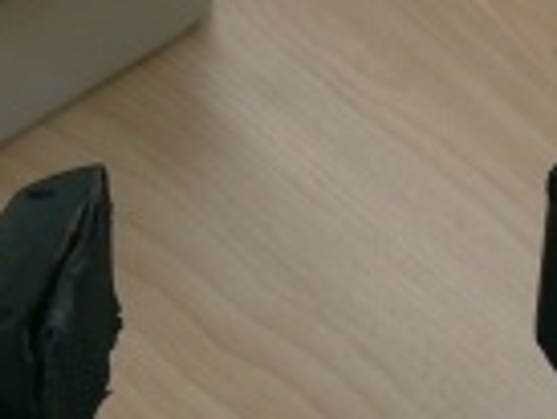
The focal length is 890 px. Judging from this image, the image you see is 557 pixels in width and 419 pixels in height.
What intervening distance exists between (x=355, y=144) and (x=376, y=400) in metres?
0.10

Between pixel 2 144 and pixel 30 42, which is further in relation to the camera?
pixel 2 144

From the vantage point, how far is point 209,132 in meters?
0.33

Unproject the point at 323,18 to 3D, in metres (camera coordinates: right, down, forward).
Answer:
(0.018, -0.078, 0.357)

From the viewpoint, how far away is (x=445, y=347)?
318 mm

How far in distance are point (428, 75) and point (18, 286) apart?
29.6 centimetres

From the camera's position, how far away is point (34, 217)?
3.57 inches

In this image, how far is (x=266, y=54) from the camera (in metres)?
0.35

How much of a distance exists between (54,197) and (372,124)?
10.14 inches

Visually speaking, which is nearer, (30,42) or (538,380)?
(30,42)

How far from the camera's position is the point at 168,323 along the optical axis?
0.31 metres

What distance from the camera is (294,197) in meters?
0.33

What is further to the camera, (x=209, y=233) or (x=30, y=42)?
(x=209, y=233)

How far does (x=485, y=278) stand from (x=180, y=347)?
114 millimetres

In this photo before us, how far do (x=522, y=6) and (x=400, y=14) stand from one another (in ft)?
0.17

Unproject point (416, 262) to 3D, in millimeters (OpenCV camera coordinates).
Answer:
(50, 19, 327)

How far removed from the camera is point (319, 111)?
1.124ft

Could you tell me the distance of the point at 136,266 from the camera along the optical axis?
12.36 inches

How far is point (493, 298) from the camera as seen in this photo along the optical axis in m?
0.33

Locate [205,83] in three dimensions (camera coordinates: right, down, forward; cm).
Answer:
(-2.8, -4.9, 34.1)

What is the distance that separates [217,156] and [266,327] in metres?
0.07
